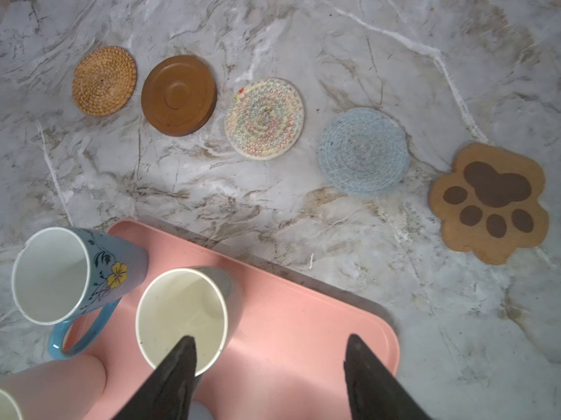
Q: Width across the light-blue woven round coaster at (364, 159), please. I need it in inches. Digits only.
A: 4.1
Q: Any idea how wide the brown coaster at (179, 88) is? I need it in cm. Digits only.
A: 11.1
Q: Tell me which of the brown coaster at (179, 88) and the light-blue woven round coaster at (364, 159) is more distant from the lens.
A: brown coaster
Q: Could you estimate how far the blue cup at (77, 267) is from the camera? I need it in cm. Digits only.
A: 27.0
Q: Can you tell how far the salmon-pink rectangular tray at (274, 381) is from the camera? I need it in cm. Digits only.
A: 27.7
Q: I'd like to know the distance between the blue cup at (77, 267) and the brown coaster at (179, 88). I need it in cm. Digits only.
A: 25.0
